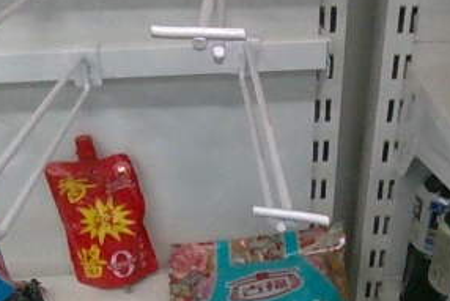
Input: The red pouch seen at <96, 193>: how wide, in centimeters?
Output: 8.9 cm
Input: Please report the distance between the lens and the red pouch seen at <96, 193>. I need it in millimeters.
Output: 665 mm
